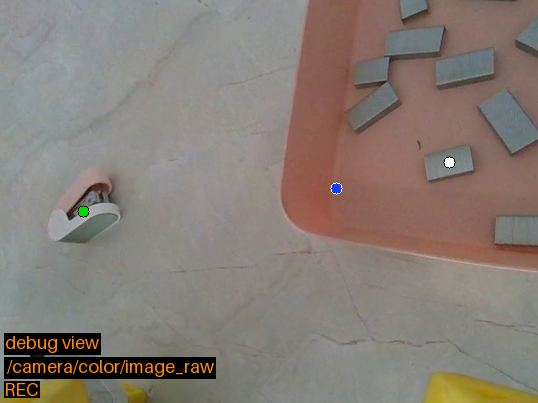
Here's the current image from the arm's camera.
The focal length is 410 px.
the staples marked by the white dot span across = 1.3 centimetres
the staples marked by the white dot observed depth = 18.6 centimetres
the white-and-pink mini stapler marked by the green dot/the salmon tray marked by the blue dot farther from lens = the white-and-pink mini stapler
